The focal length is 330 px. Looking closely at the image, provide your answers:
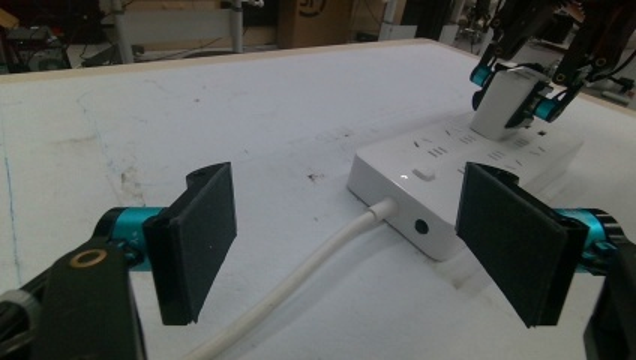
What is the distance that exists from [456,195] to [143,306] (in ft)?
0.58

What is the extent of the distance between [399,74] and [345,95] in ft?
0.43

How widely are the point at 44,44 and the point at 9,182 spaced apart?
1.43 meters

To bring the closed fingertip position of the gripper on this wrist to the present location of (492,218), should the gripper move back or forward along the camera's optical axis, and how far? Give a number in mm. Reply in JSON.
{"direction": "back", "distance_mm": 25}

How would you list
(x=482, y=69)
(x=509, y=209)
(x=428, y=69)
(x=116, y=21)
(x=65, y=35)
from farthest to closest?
(x=65, y=35) > (x=116, y=21) > (x=428, y=69) > (x=482, y=69) > (x=509, y=209)

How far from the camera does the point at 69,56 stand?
1975mm

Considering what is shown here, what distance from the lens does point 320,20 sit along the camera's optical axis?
99.38 inches

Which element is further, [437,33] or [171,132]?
[437,33]

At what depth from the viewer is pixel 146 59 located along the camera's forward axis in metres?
2.06

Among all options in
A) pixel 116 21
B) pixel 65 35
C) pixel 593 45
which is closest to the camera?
pixel 593 45

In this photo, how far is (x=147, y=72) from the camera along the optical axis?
0.35 m

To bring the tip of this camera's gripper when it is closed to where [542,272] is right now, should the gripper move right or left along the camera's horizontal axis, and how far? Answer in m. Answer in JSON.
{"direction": "right", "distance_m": 0.039}

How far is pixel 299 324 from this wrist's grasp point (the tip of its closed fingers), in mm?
72

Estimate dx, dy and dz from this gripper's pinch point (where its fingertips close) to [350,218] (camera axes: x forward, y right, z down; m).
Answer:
(0.099, 0.011, 0.017)

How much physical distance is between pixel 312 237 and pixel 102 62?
84.24 inches

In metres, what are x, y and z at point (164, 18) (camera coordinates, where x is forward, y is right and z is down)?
(1.561, -0.744, -0.780)

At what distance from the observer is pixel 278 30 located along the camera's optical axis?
8.665 ft

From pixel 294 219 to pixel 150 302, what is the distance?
0.09m

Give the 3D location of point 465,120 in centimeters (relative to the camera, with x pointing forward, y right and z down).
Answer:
(29.0, 13.2, -5.3)

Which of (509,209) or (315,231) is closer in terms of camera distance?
(509,209)

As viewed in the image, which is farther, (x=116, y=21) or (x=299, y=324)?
(x=116, y=21)

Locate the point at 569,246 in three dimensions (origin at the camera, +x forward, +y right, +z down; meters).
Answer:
(0.065, 0.051, 0.013)

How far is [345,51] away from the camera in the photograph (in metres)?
0.52

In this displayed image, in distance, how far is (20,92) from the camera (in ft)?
0.94

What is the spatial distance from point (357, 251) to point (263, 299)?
0.06 m

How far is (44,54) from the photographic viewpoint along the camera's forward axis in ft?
4.03

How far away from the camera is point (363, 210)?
22.0 centimetres
